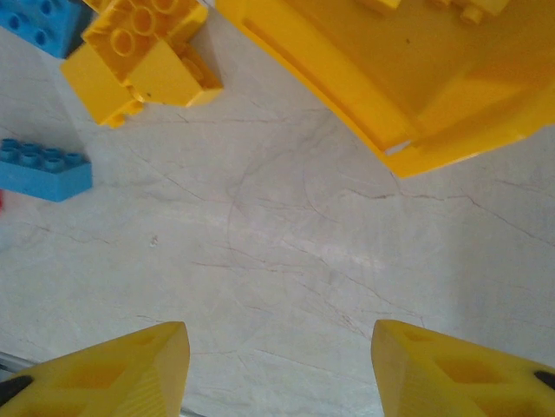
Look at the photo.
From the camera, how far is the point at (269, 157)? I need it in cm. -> 20.5cm.
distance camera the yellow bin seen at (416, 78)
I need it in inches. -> 6.8in.
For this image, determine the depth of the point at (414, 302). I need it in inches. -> 8.7in or so.
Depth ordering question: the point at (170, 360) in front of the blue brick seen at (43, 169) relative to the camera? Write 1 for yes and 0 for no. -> 1
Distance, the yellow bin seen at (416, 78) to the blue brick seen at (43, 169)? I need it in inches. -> About 8.6in apart.
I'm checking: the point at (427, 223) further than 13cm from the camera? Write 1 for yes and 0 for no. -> 1
